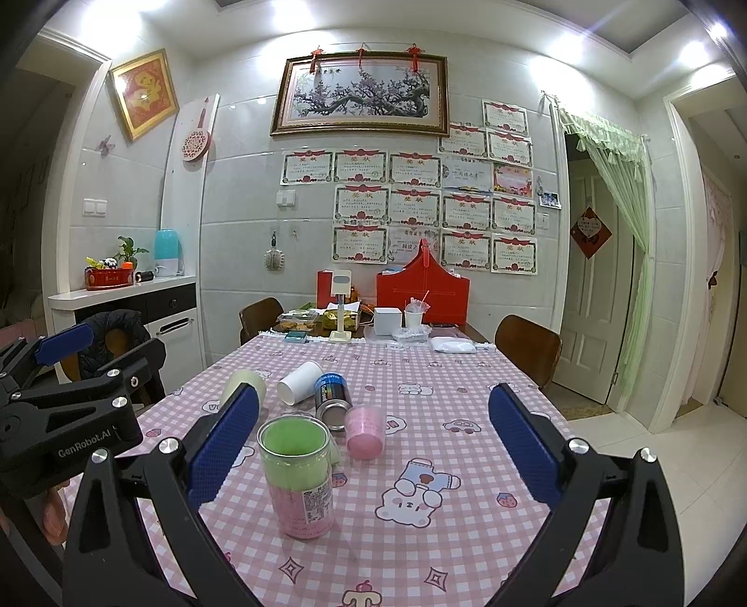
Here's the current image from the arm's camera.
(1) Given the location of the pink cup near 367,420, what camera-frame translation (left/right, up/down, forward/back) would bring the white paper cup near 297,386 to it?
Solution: 13.6 cm right, then 1.5 cm down, then 11.9 cm back
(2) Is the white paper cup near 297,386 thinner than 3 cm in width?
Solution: no
